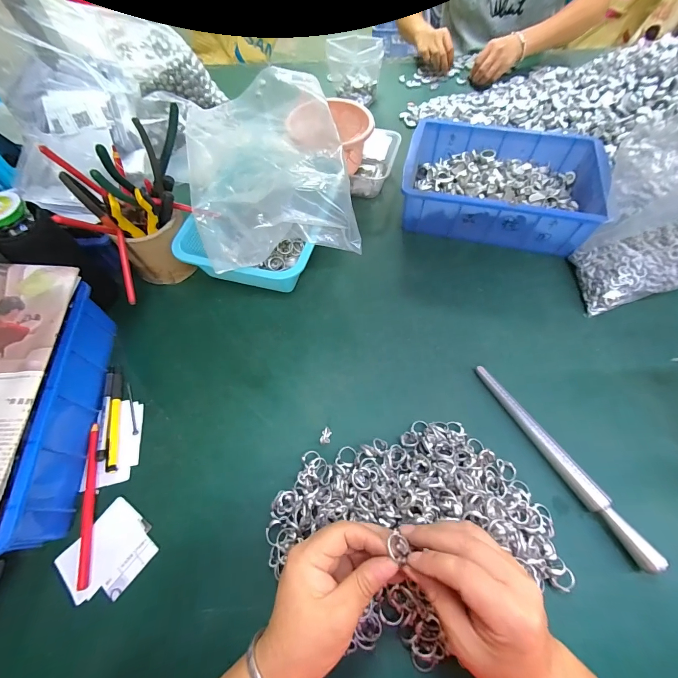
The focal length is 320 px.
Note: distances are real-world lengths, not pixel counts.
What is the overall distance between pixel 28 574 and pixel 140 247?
0.379 meters

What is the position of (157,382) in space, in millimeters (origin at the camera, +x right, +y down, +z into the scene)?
(-234, 56, 419)

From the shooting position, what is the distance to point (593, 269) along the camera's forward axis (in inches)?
18.30

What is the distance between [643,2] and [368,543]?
9.343 ft

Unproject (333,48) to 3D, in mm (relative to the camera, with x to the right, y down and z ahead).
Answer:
(-11, -606, 677)

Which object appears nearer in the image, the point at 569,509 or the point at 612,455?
the point at 569,509

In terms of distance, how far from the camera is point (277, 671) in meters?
0.211

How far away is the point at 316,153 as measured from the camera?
435mm

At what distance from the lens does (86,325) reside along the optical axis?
1.290ft

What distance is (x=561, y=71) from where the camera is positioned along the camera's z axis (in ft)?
2.323

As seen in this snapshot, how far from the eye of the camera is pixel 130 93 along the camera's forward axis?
51.0 cm

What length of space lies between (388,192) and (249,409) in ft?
1.537

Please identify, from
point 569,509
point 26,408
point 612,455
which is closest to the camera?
point 26,408

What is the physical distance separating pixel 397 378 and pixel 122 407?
13.70 inches

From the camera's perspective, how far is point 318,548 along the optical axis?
235 mm

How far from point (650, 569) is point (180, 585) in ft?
1.457

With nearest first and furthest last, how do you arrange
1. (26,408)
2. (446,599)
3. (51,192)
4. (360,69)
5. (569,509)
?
(446,599) → (26,408) → (569,509) → (51,192) → (360,69)

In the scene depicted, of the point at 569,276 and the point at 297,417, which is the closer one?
the point at 297,417

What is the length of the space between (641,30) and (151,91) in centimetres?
235.0

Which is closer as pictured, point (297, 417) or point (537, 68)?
point (297, 417)

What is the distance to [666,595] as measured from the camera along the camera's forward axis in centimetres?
30.0

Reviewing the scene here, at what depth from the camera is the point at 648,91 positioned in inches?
22.77

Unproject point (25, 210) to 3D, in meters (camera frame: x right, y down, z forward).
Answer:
(-0.346, -0.141, 0.358)
